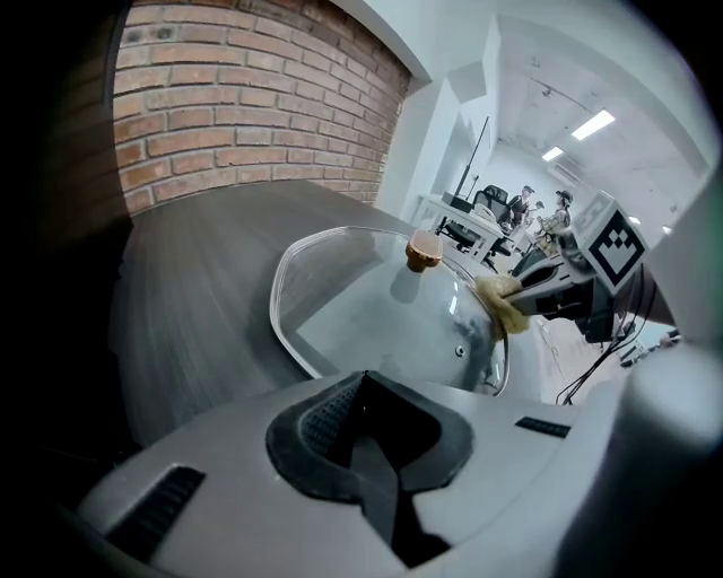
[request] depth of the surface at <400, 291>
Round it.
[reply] approx. 21 centimetres
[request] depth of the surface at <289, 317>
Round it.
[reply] approx. 15 centimetres
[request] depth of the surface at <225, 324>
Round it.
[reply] approx. 12 centimetres
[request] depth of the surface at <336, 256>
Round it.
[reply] approx. 23 centimetres
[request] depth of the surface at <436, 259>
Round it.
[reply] approx. 15 centimetres
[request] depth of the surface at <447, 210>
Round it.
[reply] approx. 100 centimetres
